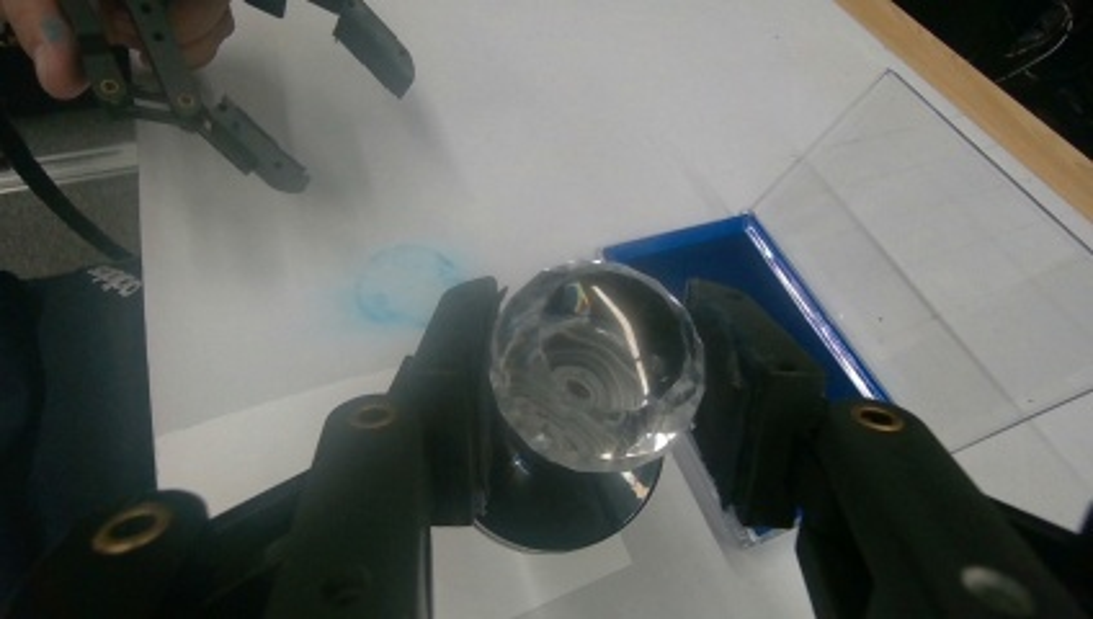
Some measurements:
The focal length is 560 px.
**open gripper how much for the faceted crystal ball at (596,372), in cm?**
approximately 3.2 cm

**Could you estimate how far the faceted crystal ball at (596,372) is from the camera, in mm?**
approximately 87 mm

